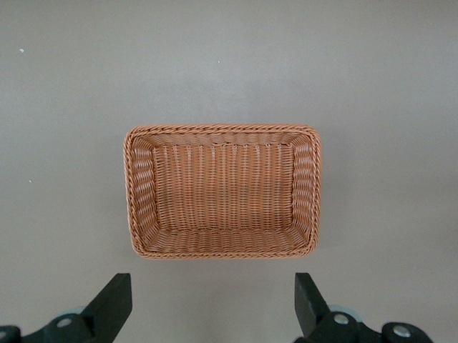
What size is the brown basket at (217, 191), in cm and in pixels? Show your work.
Real span ≈ 33.7 cm
Opposite edges: (127, 192), (319, 190)
Span in pixels = √((319 - 127)² + (192 - 190)²) = 192 px
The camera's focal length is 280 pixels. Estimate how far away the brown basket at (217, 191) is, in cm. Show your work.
Depth = focal length · real span / span in pixels = 280 · 33.7 / 192 = 49.1 cm
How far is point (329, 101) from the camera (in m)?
0.525
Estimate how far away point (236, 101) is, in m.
0.522
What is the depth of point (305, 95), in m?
0.523
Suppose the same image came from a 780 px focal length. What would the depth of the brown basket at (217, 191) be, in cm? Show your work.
Depth = focal length · real span / span in pixels = 780 · 33.7 / 192 = 136.9 cm
